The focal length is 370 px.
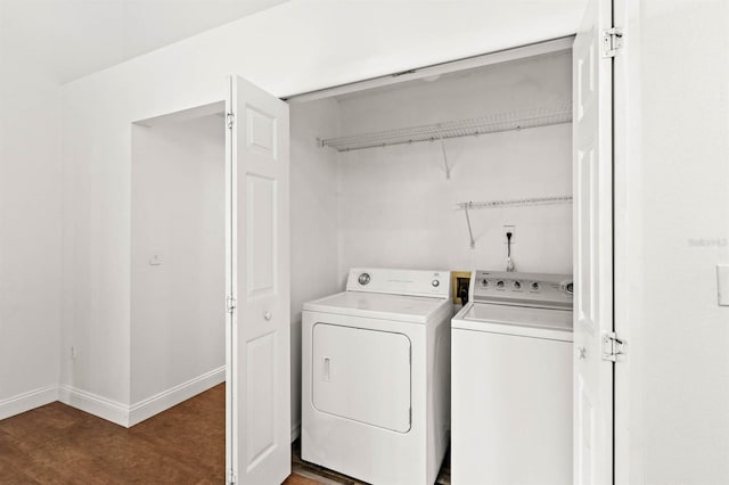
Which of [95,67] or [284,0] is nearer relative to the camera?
[284,0]

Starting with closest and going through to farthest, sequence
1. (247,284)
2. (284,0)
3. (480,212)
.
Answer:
(247,284) → (284,0) → (480,212)

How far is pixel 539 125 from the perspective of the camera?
2.29 m

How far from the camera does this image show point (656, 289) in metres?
1.25

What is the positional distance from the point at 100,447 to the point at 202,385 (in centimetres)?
86

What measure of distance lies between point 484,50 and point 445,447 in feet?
6.75

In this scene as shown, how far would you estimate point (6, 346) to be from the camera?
253 cm

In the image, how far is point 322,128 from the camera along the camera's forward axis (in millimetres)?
2699

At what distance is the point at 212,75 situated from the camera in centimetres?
215

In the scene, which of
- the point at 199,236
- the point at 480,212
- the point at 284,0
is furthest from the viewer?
the point at 199,236

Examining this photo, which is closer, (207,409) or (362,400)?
(362,400)

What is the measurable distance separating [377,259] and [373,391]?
1.09m

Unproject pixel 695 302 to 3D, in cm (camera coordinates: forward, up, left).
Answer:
(118, -19, -107)

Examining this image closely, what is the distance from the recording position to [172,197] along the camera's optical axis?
9.02ft

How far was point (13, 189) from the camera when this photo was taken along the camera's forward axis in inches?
100

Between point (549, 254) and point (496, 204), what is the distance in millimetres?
451

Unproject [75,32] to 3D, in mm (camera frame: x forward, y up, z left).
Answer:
(2785, 1594, 2191)

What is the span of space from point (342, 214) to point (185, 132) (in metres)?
1.37

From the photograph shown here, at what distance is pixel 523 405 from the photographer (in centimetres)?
162

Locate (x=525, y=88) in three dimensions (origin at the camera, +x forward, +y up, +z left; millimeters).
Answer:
(2348, 987, -1031)

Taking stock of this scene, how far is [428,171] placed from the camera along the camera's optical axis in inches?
103

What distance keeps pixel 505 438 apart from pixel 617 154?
51.7 inches

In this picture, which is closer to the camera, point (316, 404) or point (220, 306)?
point (316, 404)
